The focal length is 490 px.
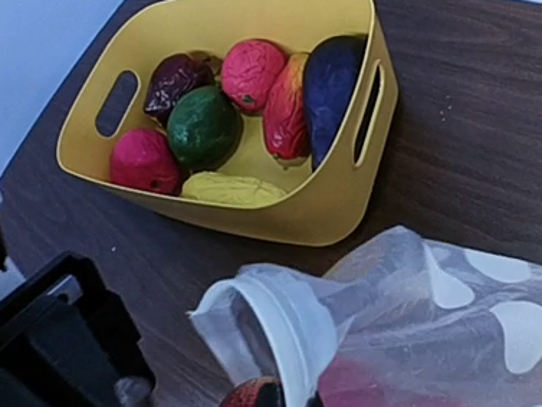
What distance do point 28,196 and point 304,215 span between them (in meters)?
0.513

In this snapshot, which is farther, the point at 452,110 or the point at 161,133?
the point at 161,133

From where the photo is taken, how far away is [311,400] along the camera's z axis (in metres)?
0.085

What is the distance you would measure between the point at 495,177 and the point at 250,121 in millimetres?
254

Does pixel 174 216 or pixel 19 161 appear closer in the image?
pixel 174 216

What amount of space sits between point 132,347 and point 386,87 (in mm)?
284

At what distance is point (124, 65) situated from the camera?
20.02 inches

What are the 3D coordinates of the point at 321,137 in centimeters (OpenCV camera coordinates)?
(4.0, -5.3, 38.5)

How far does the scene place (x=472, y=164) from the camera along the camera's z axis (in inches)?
14.49

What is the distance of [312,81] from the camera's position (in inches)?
15.43

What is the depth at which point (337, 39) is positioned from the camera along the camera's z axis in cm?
38.8

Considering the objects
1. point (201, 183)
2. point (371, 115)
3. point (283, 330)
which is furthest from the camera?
point (201, 183)

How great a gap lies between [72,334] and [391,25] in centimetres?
43.6

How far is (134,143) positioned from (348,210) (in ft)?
0.764

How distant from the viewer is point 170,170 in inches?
18.80

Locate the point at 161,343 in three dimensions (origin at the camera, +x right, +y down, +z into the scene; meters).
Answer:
(-0.103, 0.133, 0.445)

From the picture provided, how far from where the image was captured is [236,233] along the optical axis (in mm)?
431

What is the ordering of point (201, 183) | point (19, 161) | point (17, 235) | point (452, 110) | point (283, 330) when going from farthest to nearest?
1. point (19, 161)
2. point (17, 235)
3. point (201, 183)
4. point (452, 110)
5. point (283, 330)

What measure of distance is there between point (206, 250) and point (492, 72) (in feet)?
1.021

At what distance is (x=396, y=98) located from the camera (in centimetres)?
41.2

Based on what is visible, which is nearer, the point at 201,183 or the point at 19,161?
the point at 201,183

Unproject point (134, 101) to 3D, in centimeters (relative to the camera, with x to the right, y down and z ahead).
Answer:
(-15.4, -11.2, 52.5)

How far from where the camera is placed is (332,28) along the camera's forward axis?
1.360 feet
